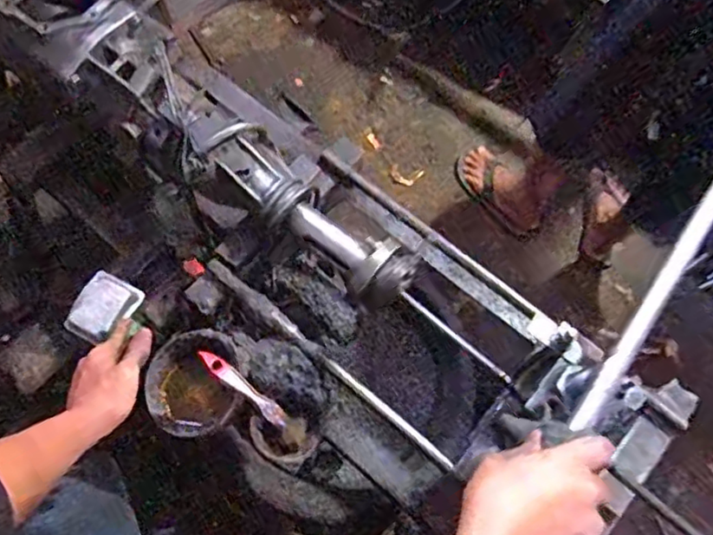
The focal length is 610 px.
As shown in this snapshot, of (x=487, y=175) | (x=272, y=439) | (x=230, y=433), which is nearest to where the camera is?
(x=272, y=439)

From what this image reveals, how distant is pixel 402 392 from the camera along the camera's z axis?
837 millimetres

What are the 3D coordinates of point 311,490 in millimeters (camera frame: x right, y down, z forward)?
(-81, 393, 1067)

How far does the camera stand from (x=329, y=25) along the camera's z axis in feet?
5.536

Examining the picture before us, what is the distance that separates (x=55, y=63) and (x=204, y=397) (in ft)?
1.414

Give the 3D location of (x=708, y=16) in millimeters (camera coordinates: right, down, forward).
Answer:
(715, -512, 1375)

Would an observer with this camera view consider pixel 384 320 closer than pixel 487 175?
Yes

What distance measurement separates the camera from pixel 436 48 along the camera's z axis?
1583 millimetres

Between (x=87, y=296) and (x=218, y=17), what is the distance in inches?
46.56

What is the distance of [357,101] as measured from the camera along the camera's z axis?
162.5 centimetres

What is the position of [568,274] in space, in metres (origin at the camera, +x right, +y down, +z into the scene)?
(0.494, 0.019, 1.516)

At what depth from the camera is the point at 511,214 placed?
1.556 metres

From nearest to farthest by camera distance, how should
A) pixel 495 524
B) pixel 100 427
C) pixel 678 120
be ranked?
pixel 495 524, pixel 100 427, pixel 678 120

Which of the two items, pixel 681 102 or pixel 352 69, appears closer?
pixel 681 102

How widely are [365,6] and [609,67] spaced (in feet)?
2.055

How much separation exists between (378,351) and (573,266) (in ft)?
2.718

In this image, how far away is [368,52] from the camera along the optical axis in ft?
5.296

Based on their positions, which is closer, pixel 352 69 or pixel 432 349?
pixel 432 349

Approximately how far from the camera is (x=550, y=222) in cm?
153.7

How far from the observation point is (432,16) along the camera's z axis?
5.159 ft

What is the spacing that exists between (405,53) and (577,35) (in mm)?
398

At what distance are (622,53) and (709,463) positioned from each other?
3.071 feet

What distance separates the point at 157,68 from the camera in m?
0.690
